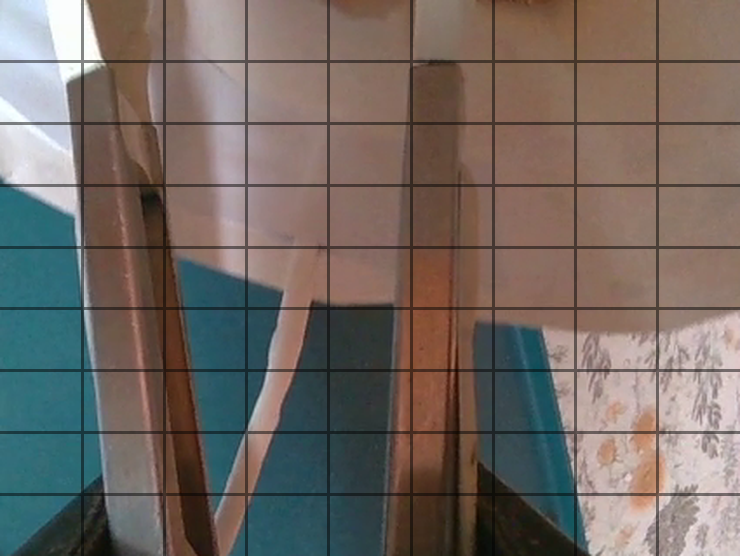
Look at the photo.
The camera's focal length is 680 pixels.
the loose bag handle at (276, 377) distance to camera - 28.1cm.
